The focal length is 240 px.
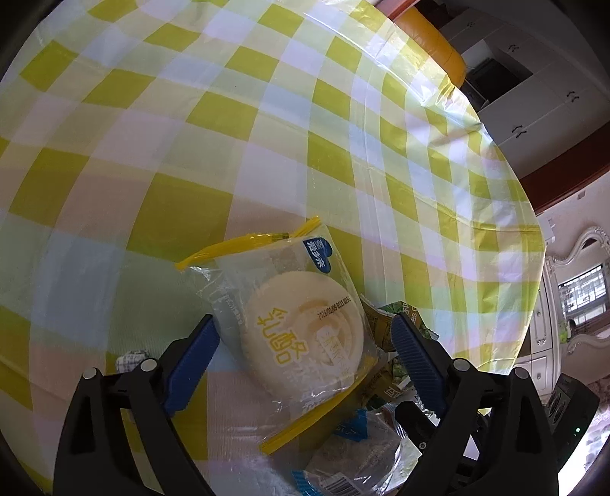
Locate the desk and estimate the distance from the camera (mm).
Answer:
(267,115), 198 mm

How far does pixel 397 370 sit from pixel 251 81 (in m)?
0.298

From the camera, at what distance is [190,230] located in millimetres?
127

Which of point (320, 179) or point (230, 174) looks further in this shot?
point (320, 179)

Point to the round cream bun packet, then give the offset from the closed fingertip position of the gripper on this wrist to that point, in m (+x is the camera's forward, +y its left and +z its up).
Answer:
(301, 336), offset (-0.029, 0.002, -0.002)

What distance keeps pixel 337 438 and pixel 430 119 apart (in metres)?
0.497

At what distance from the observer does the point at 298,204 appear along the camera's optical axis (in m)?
0.179

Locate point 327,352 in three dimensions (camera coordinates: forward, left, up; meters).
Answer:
(0.104, -0.010, -0.046)

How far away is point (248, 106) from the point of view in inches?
7.45

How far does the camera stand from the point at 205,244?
13.0cm

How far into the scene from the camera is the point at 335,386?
0.101 m

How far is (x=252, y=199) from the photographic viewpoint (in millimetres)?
159

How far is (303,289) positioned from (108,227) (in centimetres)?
11.7

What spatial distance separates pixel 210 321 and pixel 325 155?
18.8 cm

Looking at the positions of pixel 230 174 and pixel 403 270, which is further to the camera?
pixel 403 270

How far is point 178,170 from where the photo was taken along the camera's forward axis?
0.440 ft

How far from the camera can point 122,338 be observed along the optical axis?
0.087 m

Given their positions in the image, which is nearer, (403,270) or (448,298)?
(403,270)

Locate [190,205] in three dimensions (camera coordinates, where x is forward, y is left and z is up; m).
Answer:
(0.132, 0.072, 0.030)
